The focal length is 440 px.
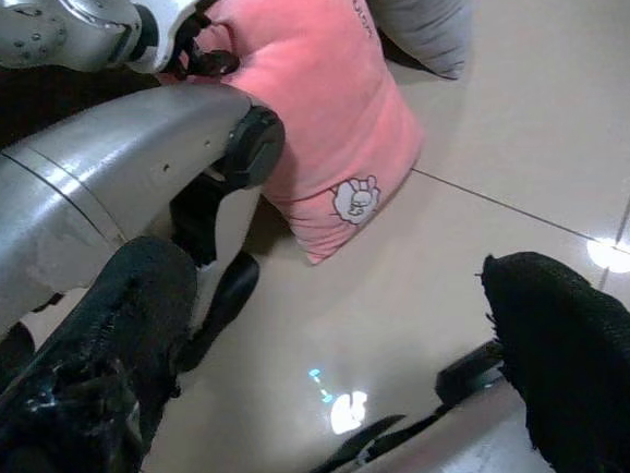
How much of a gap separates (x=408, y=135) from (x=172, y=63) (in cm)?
38.2

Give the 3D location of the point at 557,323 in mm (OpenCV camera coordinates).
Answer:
(43, 15, 80)

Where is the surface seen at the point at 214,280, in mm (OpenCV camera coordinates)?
(-133, 58, 581)

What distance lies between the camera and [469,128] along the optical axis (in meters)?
0.724

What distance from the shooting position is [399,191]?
70.2 centimetres

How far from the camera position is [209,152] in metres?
0.398

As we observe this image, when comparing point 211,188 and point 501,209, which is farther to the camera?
point 501,209

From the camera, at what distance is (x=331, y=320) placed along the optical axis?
65.1 cm

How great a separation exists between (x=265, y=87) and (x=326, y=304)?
1.082ft

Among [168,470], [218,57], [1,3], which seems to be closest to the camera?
[1,3]

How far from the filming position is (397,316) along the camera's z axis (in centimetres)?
64.0

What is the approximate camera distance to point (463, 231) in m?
0.670

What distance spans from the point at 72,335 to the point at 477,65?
0.822 metres

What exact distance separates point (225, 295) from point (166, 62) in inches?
14.43

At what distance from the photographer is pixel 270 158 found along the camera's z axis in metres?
0.471

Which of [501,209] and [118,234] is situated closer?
[118,234]

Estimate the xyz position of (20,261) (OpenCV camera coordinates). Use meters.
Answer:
(-0.166, 0.014, 0.247)

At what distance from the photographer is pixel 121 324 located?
0.069 metres

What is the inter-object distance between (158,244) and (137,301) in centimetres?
2.3

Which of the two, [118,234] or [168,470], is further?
[168,470]

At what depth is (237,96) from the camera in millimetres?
420

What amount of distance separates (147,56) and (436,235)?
1.535ft

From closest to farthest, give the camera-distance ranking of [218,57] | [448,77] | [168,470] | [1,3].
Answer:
[1,3] → [218,57] → [168,470] → [448,77]
